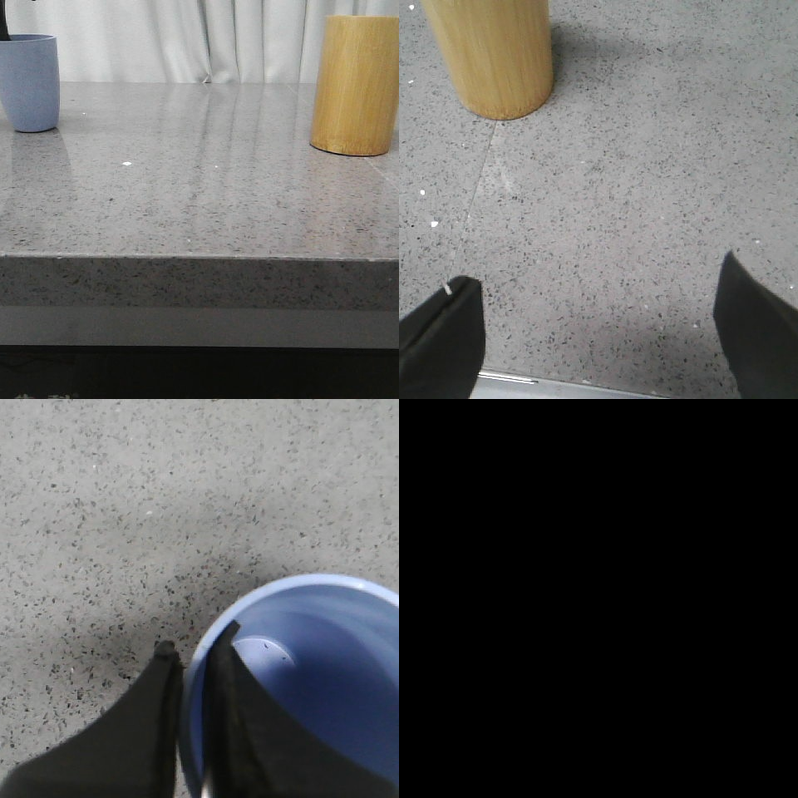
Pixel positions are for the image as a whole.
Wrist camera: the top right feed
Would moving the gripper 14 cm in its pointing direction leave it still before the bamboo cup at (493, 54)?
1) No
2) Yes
2)
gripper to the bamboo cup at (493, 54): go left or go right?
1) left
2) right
1)
